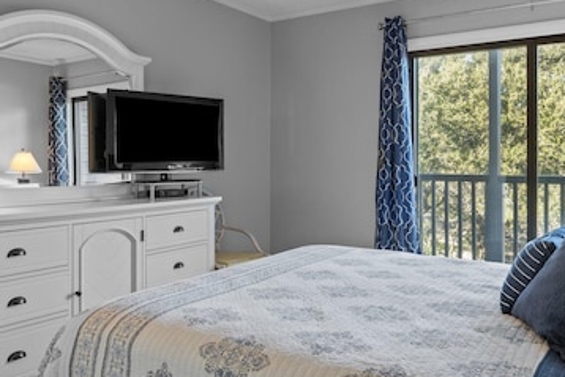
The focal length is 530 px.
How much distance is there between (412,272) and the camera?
219 cm

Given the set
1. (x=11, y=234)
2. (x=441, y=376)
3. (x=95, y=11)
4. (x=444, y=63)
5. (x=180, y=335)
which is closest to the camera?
(x=441, y=376)

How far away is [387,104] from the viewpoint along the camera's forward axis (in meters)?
4.03

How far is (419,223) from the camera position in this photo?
4141 millimetres

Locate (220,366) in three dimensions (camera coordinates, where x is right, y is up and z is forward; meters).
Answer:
(-0.15, -0.45, 1.38)

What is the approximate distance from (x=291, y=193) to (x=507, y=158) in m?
1.85

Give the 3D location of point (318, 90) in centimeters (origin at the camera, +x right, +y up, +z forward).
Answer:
(31, 85, 451)

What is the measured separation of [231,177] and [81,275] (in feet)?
6.00

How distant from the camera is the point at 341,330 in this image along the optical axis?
151 cm

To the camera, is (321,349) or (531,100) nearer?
(321,349)

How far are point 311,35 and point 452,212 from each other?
75.4 inches

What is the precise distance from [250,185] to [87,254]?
1988 millimetres

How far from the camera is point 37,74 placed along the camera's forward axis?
3.06 m

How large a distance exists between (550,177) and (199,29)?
9.25 feet

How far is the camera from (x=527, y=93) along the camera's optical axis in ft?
11.9

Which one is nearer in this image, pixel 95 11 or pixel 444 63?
pixel 95 11

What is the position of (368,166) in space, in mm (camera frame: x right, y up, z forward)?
(711, 184, 4278)

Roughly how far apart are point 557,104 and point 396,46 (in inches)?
49.0

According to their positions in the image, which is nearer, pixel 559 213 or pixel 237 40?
pixel 559 213

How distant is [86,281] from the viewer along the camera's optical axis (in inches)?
110

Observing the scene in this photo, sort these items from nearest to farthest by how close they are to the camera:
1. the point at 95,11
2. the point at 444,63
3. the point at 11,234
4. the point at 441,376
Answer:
1. the point at 441,376
2. the point at 11,234
3. the point at 95,11
4. the point at 444,63

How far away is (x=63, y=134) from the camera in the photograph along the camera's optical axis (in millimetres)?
3140

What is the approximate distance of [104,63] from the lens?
11.0ft
